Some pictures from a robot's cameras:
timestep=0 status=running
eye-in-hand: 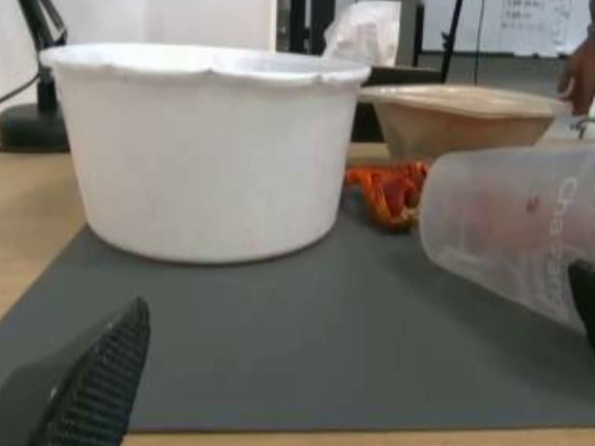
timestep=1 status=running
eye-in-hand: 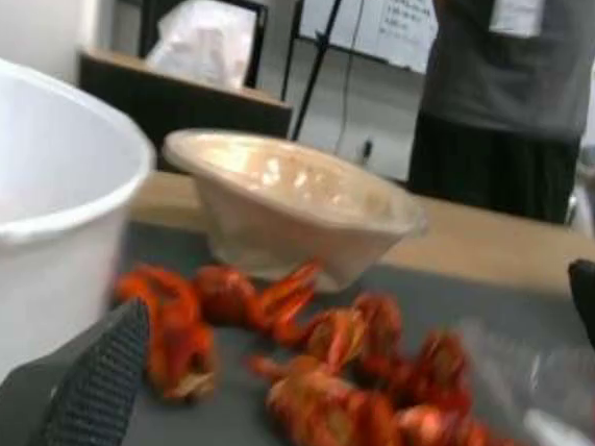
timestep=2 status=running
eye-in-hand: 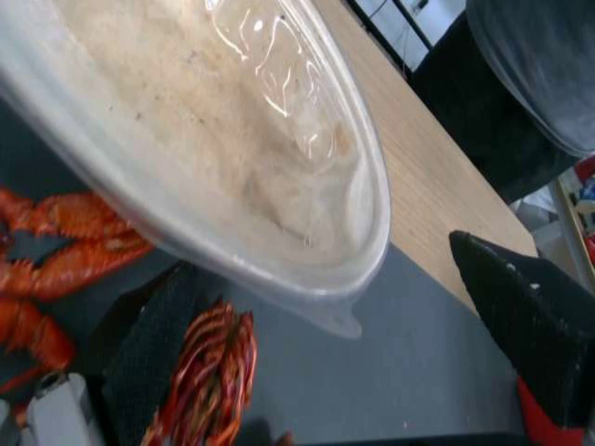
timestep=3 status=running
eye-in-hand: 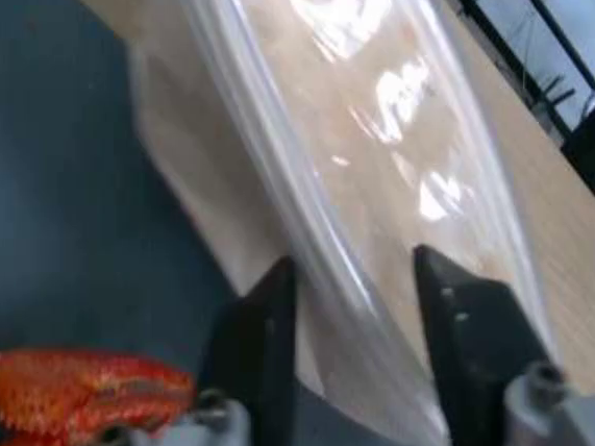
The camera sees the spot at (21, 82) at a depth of 180 mm.
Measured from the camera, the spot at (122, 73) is 207 mm away.
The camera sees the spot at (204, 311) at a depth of 191 mm.
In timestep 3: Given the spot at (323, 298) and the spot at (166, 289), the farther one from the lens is the spot at (166, 289).
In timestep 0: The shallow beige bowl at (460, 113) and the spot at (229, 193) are 252 mm apart.
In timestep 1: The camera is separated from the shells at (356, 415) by 258 mm.
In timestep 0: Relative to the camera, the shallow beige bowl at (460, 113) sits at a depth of 459 mm.
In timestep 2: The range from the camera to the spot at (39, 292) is 111 mm.
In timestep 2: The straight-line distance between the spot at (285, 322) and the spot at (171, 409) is 87 mm.
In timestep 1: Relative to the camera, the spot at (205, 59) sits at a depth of 587 mm.
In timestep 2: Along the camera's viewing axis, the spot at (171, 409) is 121 mm out.
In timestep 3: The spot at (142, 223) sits 188 mm from the camera.
